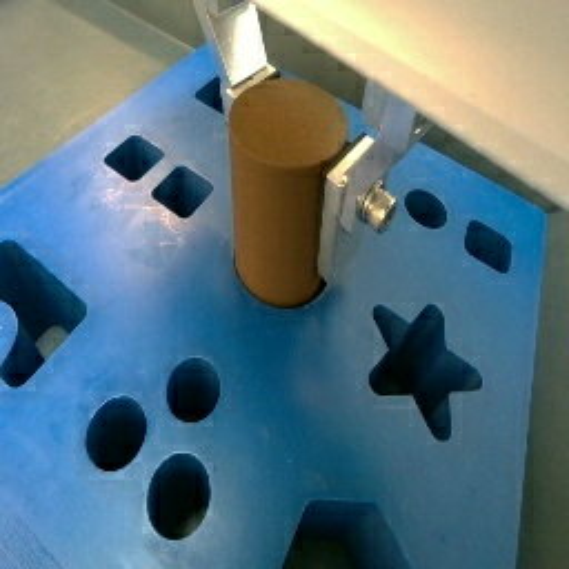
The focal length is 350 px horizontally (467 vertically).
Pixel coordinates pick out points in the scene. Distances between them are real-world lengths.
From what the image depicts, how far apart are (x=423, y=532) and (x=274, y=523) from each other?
47 millimetres

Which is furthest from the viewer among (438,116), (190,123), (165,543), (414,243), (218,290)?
(190,123)

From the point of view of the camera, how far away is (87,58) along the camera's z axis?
31.5cm

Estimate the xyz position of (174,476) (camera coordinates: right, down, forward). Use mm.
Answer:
(-34, 48, 114)

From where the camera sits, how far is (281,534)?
0.102 meters

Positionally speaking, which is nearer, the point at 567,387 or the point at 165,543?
the point at 165,543

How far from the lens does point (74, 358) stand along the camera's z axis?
0.121m

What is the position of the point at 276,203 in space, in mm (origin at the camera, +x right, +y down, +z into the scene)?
(0, -19, 111)

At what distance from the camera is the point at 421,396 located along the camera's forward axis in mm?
159

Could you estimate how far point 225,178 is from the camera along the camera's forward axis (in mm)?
176

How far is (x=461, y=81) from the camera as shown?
0.068m

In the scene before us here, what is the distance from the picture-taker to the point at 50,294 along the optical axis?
15.5 centimetres

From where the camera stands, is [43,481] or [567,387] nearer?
[43,481]

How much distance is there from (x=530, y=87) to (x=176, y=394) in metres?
0.122

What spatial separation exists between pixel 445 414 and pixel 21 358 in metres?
0.161

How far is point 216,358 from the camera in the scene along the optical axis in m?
0.127

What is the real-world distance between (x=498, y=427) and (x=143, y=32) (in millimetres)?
386

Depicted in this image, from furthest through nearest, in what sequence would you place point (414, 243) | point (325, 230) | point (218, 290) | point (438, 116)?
1. point (414, 243)
2. point (218, 290)
3. point (325, 230)
4. point (438, 116)

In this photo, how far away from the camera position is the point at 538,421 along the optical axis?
0.159m

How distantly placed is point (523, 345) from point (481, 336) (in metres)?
0.018

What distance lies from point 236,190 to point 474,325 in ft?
0.353

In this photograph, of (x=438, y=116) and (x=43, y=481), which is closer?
(x=438, y=116)

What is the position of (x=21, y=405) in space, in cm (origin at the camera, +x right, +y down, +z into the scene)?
(-8.4, 3.0, 11.2)
